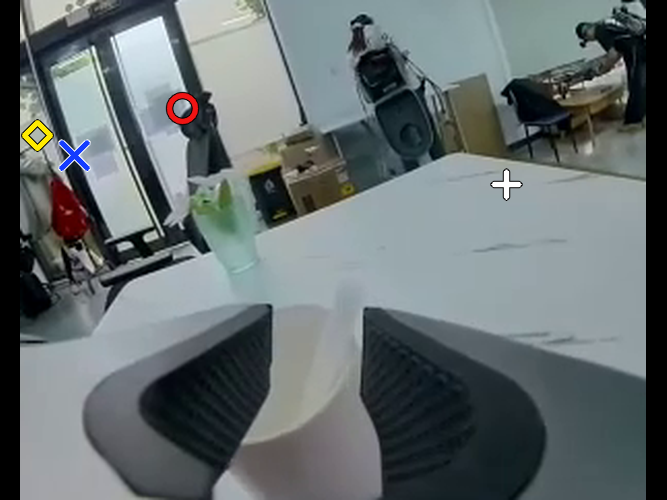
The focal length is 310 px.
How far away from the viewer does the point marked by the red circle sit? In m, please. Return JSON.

{"estimate_m": 2.66}

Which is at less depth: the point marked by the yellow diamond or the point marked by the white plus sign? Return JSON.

{"estimate": "point marked by the white plus sign"}

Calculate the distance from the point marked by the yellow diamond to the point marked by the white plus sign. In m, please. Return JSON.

{"estimate_m": 4.07}

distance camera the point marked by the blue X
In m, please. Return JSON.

{"estimate_m": 2.59}

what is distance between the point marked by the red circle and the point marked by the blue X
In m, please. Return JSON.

{"estimate_m": 1.32}

